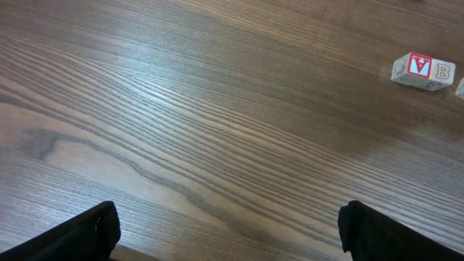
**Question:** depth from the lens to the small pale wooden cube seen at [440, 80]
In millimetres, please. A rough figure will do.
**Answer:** 299

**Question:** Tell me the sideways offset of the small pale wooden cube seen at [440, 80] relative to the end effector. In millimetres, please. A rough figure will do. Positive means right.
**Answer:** 267

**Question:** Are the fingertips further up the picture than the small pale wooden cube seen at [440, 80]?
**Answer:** no

